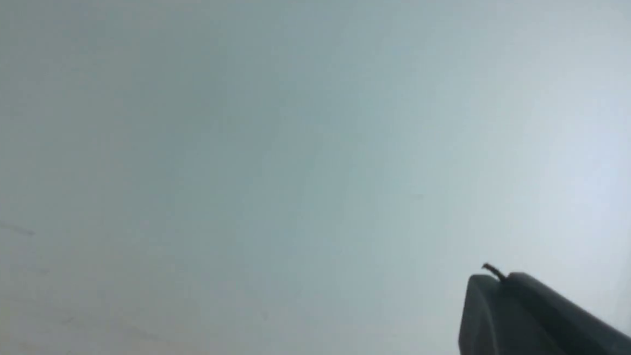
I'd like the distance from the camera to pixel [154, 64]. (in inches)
23.2in
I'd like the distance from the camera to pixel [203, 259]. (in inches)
25.1in
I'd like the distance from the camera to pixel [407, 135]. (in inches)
26.1in
